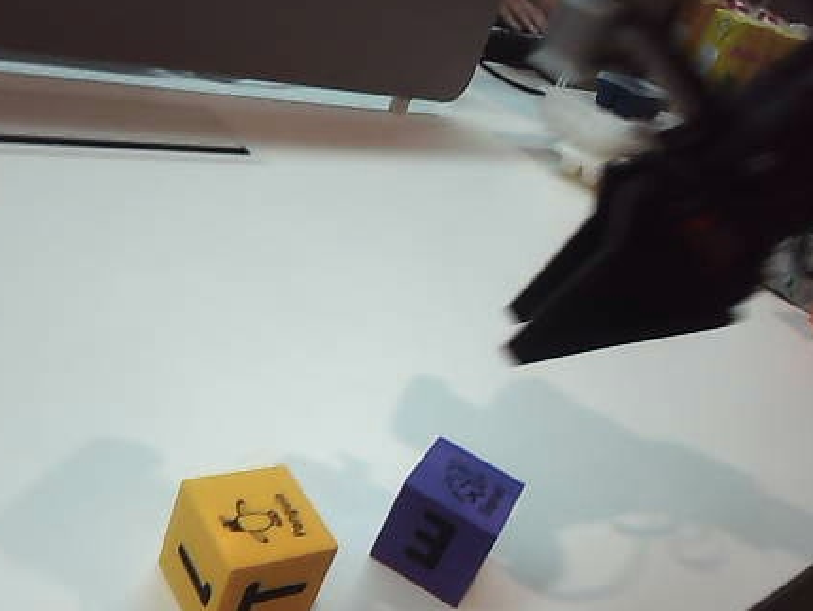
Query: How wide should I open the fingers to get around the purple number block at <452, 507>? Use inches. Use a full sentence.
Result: To grasp the purple number block at <452, 507>, the gripper must open about 1.9 inches.
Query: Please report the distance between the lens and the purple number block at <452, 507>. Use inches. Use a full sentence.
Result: The z-distance from the camera to the purple number block at <452, 507> is 15.7 inches.
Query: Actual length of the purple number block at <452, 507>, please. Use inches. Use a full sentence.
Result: A ruler laid along the purple number block at <452, 507> would read about 2.7 inches.
